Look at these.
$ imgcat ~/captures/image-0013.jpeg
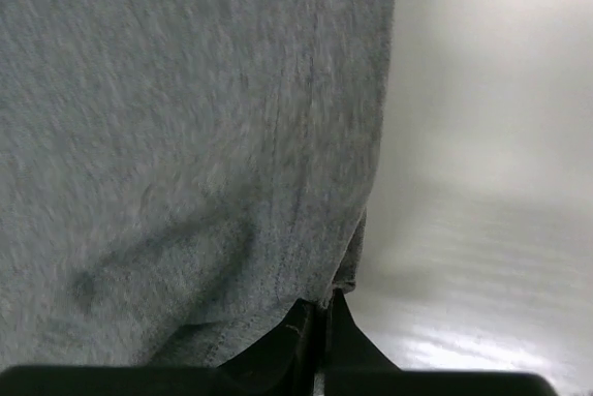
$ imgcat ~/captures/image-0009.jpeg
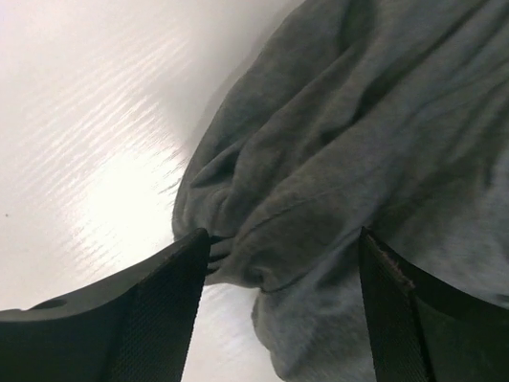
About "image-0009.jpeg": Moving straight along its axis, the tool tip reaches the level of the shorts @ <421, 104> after 0.052 meters.
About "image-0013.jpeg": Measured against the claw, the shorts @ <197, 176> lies left.
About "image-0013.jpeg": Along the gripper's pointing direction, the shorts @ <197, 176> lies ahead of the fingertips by 0.018 meters.
